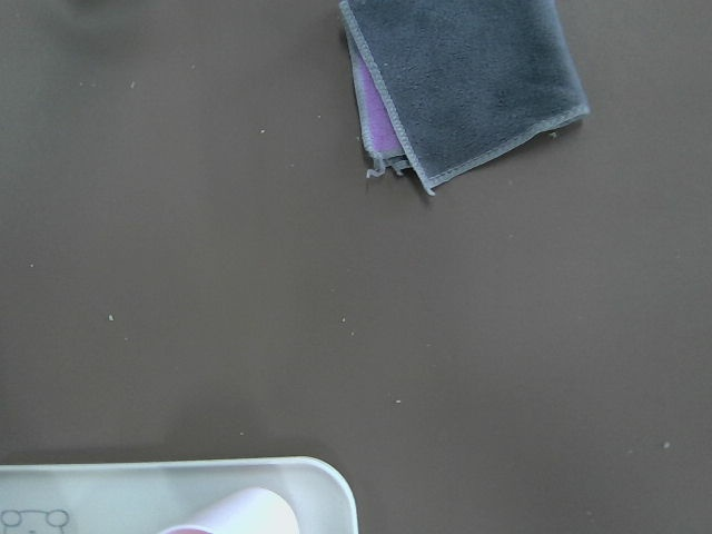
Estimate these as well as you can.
In this picture, how far from the camera is pixel (207, 403), in centimetres? A rough figure will do. Number only.
35
What depth would a depth sensor at the camera report for pixel (600, 106), in centimetres? A rough figure will do. Number only.
30
Depth-wise, pixel (418, 179) or pixel (37, 80): which comes first?
pixel (418, 179)
How far away from the viewer does pixel (56, 323) sit, in centimetres? A rough figure will do. Number only.
38
Give the depth of pixel (165, 204) relative to the camera. Use centimetres. A rough figure will do. Number only.
36
What's the range from the camera to pixel (36, 405), in centimetres? A rough figure will do. Number only.
38
